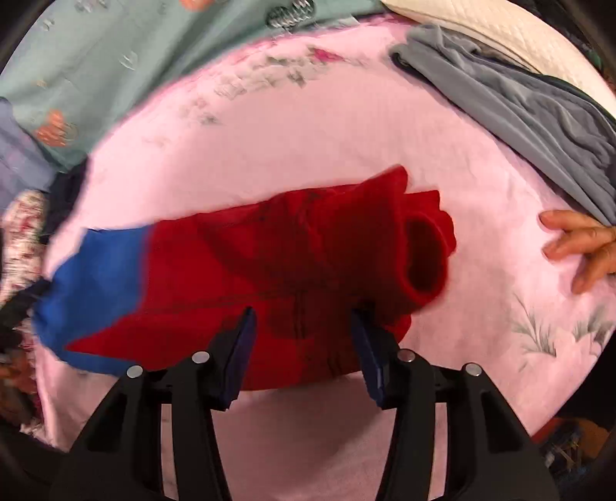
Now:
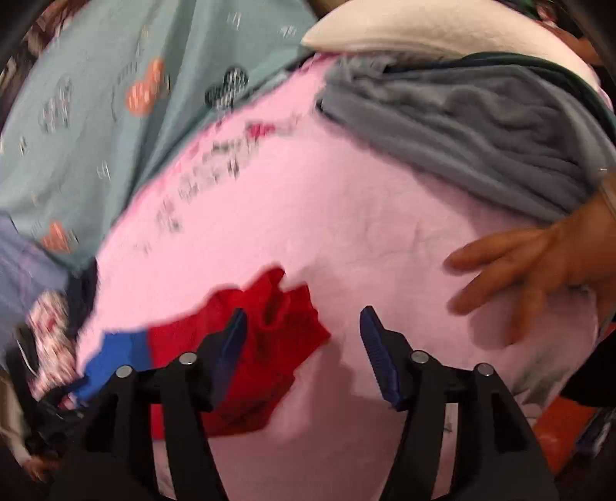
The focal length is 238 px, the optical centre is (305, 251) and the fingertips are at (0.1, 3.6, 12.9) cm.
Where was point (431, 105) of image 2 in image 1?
[516, 96]
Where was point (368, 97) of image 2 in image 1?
[457, 65]
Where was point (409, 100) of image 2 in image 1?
[496, 83]
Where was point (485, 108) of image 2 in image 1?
[562, 120]
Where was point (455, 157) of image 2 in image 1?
[536, 144]
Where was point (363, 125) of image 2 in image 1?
[451, 84]
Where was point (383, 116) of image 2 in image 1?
[474, 86]
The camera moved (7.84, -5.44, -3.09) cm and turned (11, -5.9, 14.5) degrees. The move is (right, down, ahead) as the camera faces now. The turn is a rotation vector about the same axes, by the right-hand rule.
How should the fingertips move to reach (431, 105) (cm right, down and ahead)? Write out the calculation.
In image 1: (516, 96)
Lens distortion: too large to triangulate
Depth ≈ 18.7 cm
Right of the camera ≈ 13.1 cm
Down from the camera ≈ -15.3 cm
Offset = (right, down, depth) - fingertips = (13.1, -15.3, 18.7) - (0.1, 3.6, 12.9) = (13.0, -18.9, 5.8) cm
Would the fingertips close on that exact spot? no
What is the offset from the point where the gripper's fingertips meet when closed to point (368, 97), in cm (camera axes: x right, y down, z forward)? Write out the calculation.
In image 1: (457, 65)
Lens distortion: too large to triangulate
Depth ≈ 24.3 cm
Right of the camera ≈ 7.9 cm
Down from the camera ≈ -19.2 cm
Offset = (right, down, depth) - fingertips = (7.9, -19.2, 24.3) - (0.1, 3.6, 12.9) = (7.8, -22.8, 11.4) cm
Would the fingertips close on that exact spot? no
